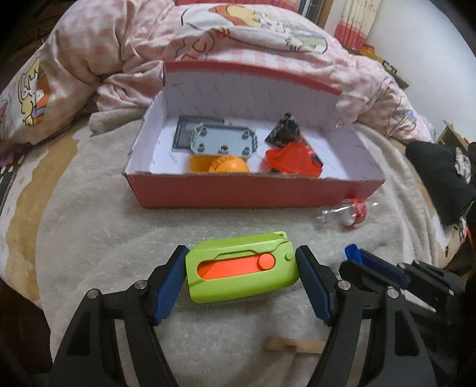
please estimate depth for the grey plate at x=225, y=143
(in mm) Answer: 180
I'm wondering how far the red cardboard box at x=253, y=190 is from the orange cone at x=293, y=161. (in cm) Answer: 6.5
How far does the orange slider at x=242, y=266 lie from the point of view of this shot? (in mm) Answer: 105
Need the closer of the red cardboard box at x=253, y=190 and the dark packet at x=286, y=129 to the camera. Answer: red cardboard box
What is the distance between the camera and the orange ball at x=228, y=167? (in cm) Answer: 15.4
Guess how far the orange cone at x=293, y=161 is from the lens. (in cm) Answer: 18.7
